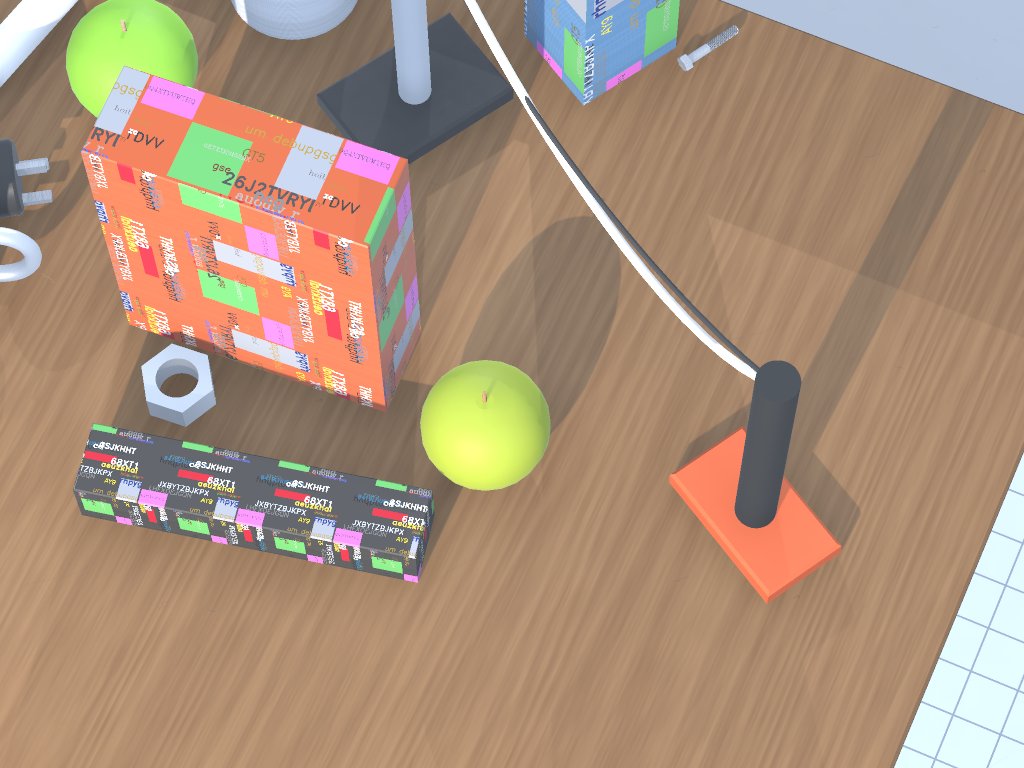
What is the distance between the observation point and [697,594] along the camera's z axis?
169.9 centimetres

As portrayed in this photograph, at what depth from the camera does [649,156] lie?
1.816m

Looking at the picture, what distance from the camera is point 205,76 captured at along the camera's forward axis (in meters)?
1.841

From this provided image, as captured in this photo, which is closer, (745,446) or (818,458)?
(745,446)

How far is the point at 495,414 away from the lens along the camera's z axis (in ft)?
5.489

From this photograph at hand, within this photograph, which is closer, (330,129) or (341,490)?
(341,490)

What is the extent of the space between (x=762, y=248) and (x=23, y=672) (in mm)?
496

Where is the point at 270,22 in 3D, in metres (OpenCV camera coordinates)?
(-0.147, -0.220, 1.837)

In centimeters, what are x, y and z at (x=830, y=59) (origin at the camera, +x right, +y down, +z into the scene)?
(19.4, -19.8, 184.3)

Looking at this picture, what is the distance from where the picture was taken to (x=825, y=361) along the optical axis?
175.9cm

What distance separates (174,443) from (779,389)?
1.185ft

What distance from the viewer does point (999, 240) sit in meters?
1.791

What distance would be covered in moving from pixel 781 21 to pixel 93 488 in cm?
104.1

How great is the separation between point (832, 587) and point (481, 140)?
0.349 meters

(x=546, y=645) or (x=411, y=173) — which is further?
(x=411, y=173)

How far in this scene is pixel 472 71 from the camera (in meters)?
1.824

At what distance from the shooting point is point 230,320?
1.709m

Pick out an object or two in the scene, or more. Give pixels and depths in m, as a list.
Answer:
- bolt (706, 48): 1.838 m
- nut (169, 367): 1.747 m
